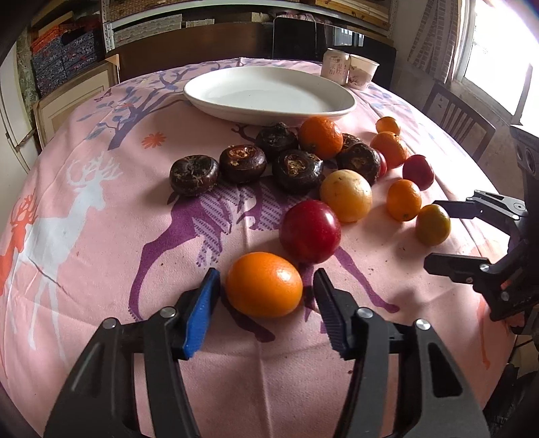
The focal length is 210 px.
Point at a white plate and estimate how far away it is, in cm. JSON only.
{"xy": [253, 95], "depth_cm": 28.5}
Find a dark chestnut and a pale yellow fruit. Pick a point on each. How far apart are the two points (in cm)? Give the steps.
Dark chestnut: at (193, 175), depth ≈ 15.0 cm
Pale yellow fruit: at (345, 190), depth ≈ 14.0 cm
Difference in the image plane ≈ 11.3 cm
Depth difference = 15.0 - 14.0 = 1.0 cm
Distance = √(difference in the image plane² + depth difference²) = √(11.3² + 1.0²) = 11.3 cm
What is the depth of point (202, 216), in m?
0.153
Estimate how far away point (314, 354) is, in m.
0.097
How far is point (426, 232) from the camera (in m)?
0.137
